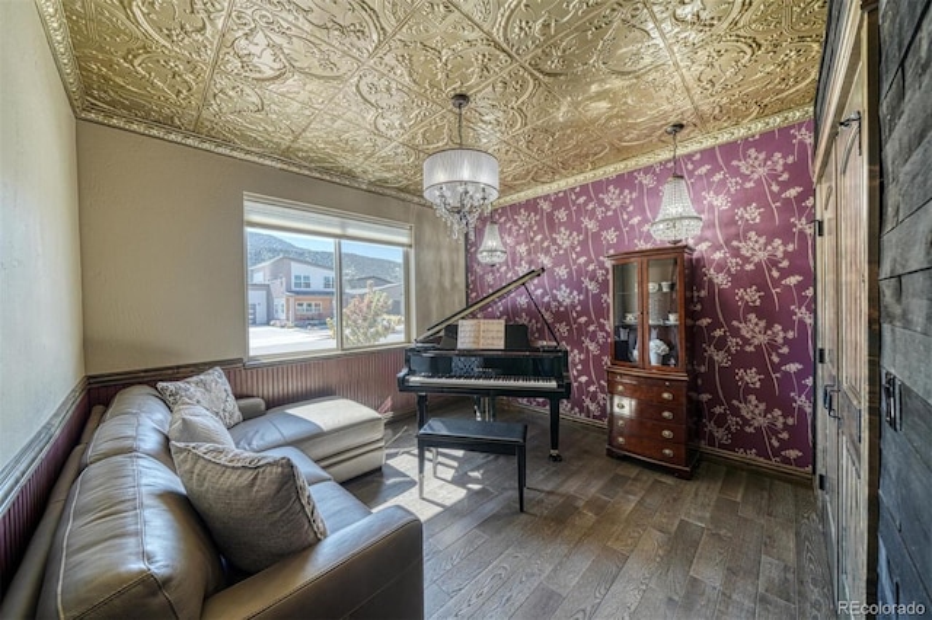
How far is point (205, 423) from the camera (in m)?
1.516
